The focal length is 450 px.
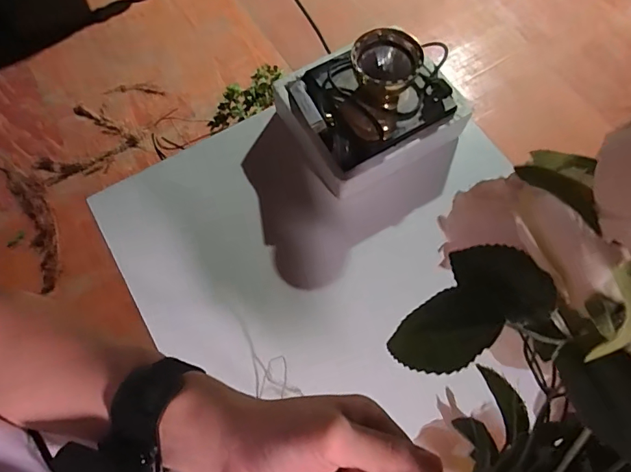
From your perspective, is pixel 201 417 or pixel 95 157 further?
pixel 95 157

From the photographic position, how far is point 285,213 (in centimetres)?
82.7

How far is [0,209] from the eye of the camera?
5.201 feet

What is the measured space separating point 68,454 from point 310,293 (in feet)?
1.588

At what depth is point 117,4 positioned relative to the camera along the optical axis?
1.950 metres

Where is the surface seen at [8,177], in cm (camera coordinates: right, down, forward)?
(-112.8, -21.6, 165.4)

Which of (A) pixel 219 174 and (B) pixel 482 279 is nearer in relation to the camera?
(B) pixel 482 279

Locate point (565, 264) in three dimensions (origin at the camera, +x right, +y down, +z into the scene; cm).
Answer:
(9.4, 1.1, 16.9)

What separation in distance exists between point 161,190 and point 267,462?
661mm

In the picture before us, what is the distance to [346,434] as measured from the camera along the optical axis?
0.803ft

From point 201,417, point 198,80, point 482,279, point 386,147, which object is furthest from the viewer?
point 198,80

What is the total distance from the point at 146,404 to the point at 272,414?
79 millimetres

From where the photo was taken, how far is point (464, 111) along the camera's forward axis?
0.791 meters

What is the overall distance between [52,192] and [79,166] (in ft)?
0.438

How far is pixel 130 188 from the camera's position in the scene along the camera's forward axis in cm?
81.8

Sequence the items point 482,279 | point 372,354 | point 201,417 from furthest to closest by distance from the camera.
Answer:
point 372,354 > point 201,417 > point 482,279

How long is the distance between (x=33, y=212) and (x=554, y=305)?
70.84 inches

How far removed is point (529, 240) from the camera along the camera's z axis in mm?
177

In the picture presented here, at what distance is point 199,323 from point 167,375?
1.519ft

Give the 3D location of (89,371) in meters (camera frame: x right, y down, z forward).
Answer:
(-0.148, 0.088, 0.293)

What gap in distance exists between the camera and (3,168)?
1678mm

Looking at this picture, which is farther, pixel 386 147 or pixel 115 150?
pixel 115 150

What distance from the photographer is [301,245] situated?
0.843 metres
